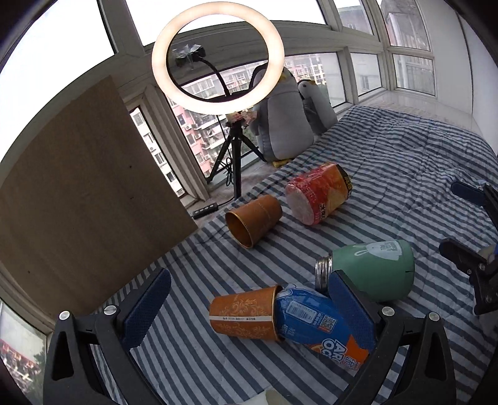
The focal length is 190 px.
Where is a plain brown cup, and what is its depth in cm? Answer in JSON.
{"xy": [254, 220], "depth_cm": 30.4}
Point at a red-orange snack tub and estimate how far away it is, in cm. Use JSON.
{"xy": [317, 193], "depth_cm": 27.9}
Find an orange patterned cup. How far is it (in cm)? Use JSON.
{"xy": [243, 313], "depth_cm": 18.9}
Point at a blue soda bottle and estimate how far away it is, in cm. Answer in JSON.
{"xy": [311, 322], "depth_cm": 15.7}
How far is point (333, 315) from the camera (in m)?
0.155
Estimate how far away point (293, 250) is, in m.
0.301
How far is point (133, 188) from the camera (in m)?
0.330
